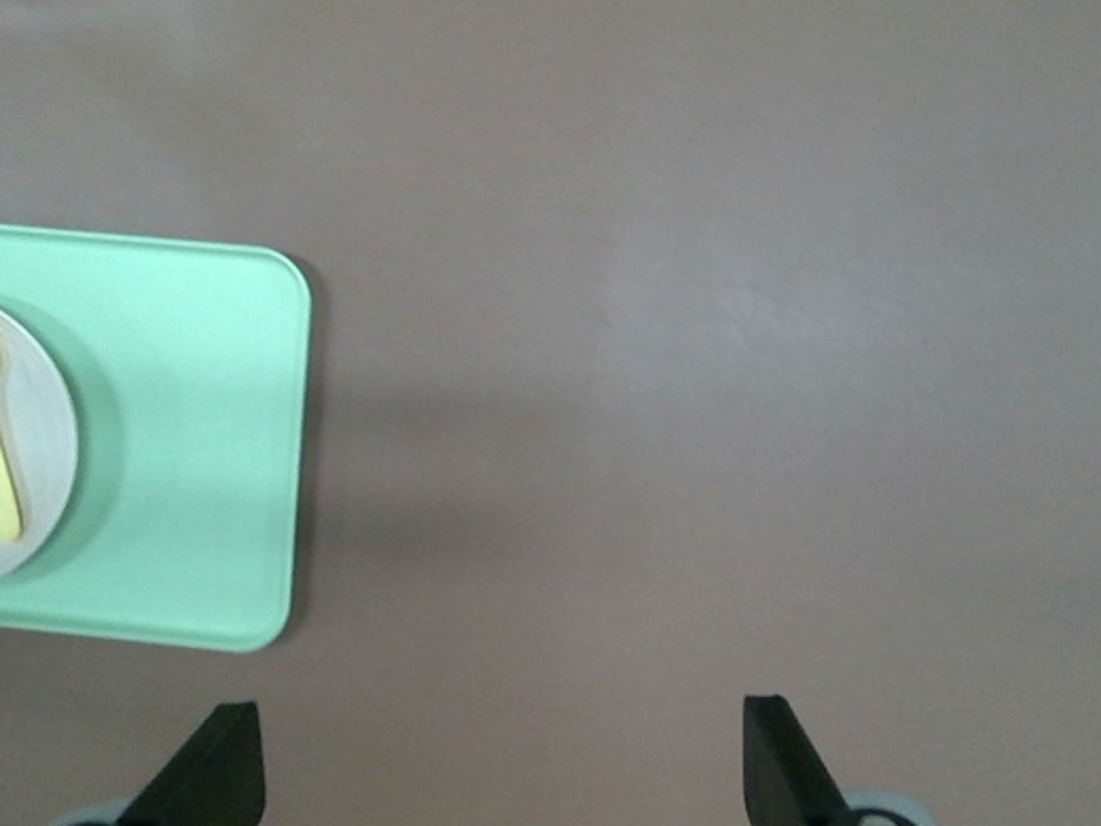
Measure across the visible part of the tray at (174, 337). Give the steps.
Physical size ≈ 26.7 cm
Edge pixels: (63, 631), (98, 236)
Apparent size = sqrt((98 - 63)^2 + (631 - 236)^2) = 397 px
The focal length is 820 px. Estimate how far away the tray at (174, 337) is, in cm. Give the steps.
Depth = focal length * physical size / apparent size = 820 * 26.7 / 397 = 55.1 cm
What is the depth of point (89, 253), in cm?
53.4
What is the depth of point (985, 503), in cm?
52.9
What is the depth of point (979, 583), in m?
0.533
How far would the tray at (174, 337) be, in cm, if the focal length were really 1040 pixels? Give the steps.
Depth = focal length * physical size / apparent size = 1040 * 26.7 / 397 = 69.9 cm
